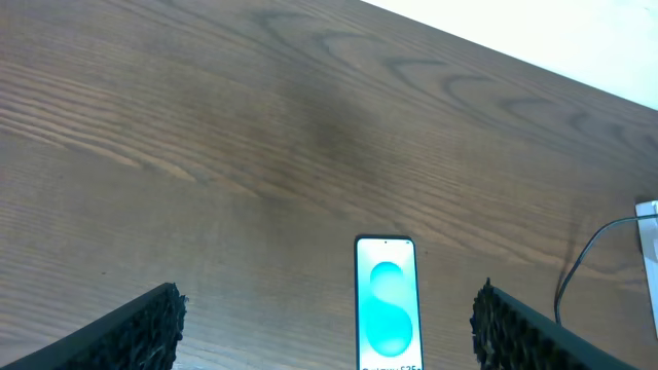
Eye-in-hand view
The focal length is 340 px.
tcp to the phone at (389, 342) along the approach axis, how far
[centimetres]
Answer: 18.3
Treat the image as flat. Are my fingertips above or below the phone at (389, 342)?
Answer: above
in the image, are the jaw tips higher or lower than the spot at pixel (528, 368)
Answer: higher
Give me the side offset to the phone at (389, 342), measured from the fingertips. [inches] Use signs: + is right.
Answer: 2.5
